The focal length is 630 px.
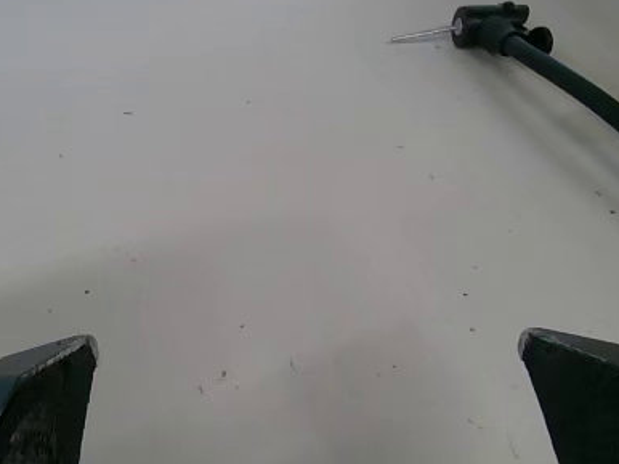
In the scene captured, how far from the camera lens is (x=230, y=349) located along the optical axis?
0.488 feet

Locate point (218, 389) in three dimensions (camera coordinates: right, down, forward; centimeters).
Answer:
(-2.1, 3.6, 14.1)

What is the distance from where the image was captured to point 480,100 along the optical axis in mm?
234

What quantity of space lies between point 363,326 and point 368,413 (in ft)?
0.08

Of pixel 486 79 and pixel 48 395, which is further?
pixel 486 79

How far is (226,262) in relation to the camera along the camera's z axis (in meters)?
0.17

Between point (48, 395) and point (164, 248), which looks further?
point (164, 248)

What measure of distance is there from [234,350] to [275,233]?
4.0cm

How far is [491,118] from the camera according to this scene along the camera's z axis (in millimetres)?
227

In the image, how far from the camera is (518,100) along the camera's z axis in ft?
0.77

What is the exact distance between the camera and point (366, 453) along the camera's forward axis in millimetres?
134

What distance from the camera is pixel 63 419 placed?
82 millimetres

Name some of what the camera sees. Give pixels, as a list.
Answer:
- needle (427,34)

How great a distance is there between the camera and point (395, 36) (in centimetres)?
25.7

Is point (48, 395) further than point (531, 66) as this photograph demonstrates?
No

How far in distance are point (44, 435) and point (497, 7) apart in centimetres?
24.0

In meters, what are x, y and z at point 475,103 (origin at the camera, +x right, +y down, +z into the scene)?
(0.057, -0.044, 0.232)
